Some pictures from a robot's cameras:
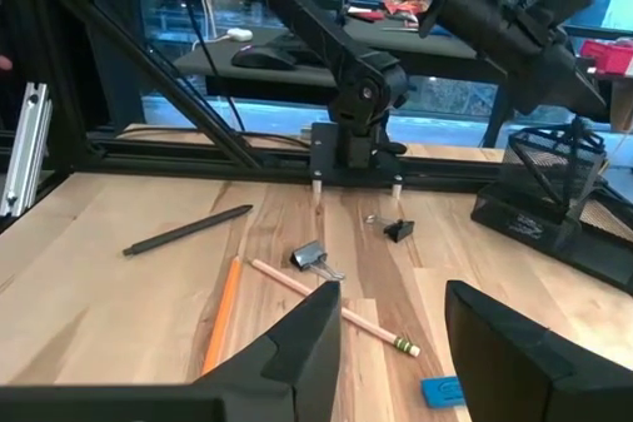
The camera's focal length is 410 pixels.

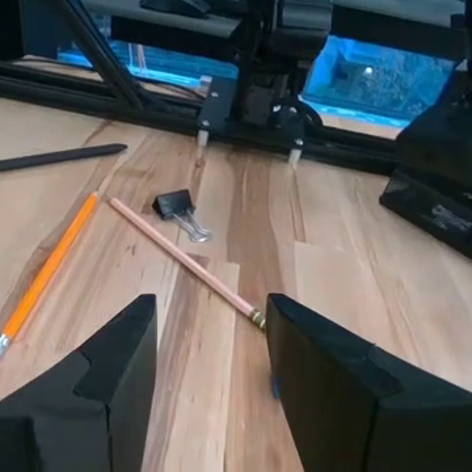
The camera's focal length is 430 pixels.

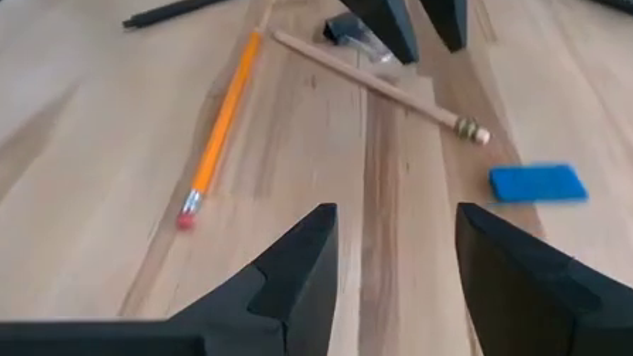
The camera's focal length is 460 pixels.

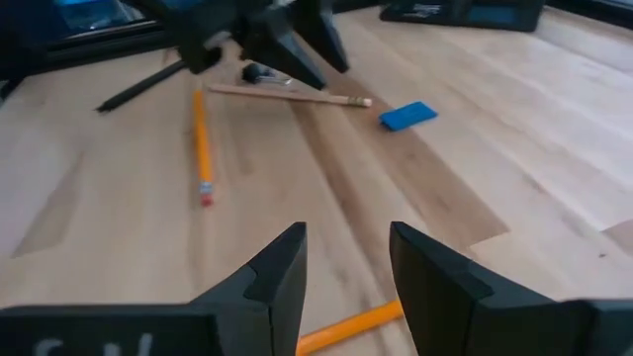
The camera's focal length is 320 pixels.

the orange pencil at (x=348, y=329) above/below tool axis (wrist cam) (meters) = down: 0.07
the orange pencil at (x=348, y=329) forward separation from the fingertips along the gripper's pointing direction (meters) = 0.02
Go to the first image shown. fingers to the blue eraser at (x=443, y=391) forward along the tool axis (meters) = 0.13
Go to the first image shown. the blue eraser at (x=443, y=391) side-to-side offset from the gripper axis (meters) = right: 0.05
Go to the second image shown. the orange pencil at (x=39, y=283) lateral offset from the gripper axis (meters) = left: 0.10
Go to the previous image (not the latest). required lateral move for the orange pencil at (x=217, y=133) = left
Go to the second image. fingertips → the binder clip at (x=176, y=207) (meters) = 0.25
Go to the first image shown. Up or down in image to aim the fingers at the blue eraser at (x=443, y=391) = down
